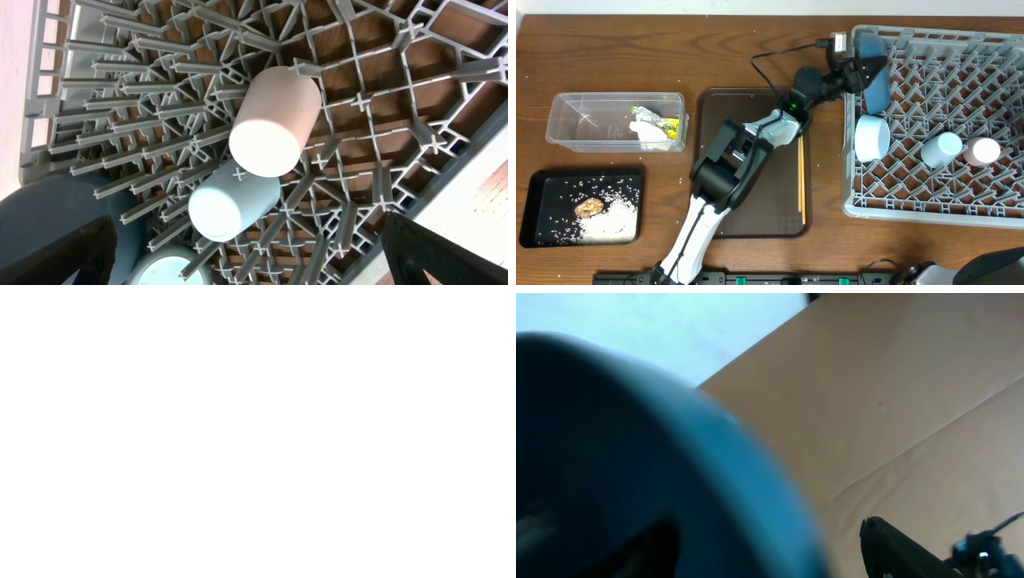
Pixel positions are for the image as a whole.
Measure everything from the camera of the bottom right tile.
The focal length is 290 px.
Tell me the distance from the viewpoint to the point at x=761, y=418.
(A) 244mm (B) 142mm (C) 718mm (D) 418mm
(C) 718mm
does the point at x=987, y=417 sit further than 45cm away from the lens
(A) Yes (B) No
(A) Yes
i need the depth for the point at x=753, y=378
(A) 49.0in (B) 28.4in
(B) 28.4in
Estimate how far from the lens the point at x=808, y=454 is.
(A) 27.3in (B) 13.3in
(A) 27.3in
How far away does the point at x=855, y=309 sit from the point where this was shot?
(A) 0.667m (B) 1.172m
(A) 0.667m
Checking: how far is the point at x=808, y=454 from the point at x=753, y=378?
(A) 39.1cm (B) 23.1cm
(B) 23.1cm
